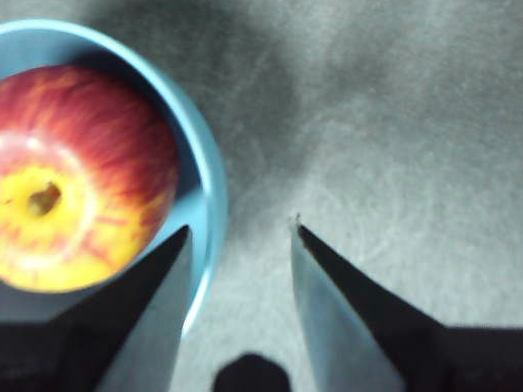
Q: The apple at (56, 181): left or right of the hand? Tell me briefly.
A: Confirmed: left.
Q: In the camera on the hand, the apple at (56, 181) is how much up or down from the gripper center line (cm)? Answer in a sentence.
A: Move 1.4 cm up.
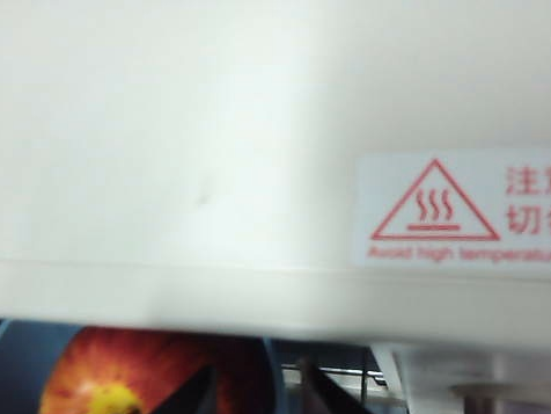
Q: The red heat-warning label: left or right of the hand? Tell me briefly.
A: Confirmed: right.
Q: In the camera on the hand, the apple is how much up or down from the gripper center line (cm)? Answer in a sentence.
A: Move 1.5 cm down.
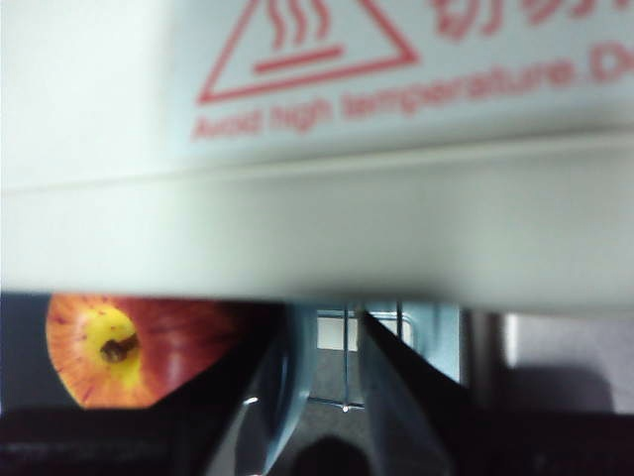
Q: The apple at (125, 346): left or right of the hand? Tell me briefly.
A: Confirmed: left.
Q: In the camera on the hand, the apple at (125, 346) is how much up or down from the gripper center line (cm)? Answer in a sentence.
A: Move 0.3 cm down.
